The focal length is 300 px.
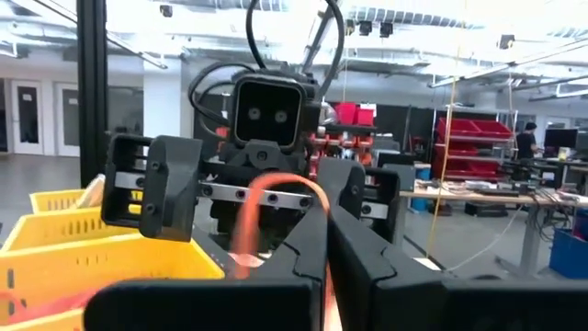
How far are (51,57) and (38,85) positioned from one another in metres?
0.47

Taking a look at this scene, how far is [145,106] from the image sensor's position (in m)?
4.74

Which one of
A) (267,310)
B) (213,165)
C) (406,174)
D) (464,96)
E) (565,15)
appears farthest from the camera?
(464,96)

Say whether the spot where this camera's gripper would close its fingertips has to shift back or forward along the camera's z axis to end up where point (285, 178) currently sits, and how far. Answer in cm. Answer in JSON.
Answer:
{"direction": "forward", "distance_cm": 6.7}

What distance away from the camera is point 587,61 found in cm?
438.8

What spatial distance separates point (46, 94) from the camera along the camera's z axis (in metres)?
4.40

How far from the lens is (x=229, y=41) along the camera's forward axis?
438.5 cm

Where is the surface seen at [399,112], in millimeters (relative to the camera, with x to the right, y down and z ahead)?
(1656, -872, 4702)

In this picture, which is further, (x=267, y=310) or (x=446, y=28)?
(x=446, y=28)

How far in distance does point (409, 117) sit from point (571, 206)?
2.81 meters

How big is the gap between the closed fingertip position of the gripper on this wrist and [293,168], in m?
0.08

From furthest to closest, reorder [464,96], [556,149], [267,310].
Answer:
[464,96], [556,149], [267,310]

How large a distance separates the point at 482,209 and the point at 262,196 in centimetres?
484.3

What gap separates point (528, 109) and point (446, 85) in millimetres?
1403

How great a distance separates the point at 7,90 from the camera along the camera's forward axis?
437.1 centimetres

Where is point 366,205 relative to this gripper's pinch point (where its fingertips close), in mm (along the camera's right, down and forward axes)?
(31, 4, 64)

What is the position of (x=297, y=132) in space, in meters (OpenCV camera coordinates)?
(0.001, -0.022, 0.193)

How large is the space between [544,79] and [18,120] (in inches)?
324.19

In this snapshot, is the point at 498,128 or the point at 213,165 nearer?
the point at 213,165

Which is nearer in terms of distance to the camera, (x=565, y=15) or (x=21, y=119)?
(x=565, y=15)

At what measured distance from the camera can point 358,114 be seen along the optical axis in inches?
85.62

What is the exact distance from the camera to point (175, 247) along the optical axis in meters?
0.30

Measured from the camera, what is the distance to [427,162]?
4.50 meters

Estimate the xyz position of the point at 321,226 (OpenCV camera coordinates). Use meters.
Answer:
(0.007, 0.017, 0.085)

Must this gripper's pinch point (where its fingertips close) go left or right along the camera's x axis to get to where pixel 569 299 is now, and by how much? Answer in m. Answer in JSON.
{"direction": "right", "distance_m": 0.021}

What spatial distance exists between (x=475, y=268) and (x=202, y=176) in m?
3.10

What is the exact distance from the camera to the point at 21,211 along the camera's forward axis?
2938 mm
